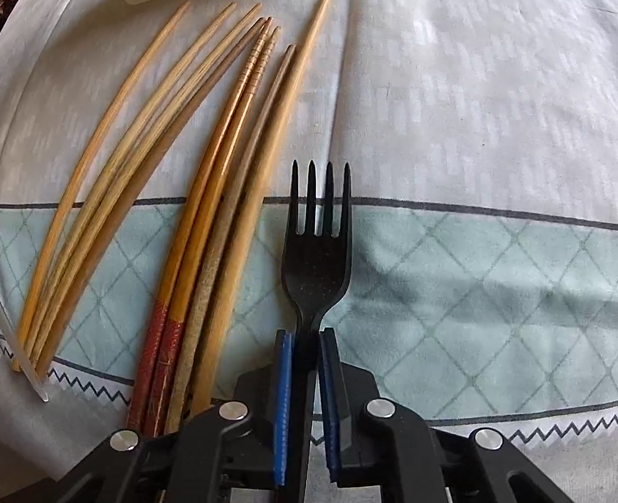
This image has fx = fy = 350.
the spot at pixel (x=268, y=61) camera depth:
14.9 cm
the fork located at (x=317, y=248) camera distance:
13.0 cm
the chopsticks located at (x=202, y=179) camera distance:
14.1 cm
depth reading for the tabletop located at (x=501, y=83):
13.2 cm
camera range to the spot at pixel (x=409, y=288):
12.7 cm
